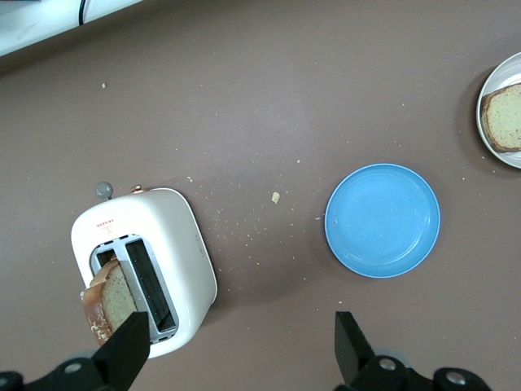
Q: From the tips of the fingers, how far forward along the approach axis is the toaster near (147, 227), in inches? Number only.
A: 9.6
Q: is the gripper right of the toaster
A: yep
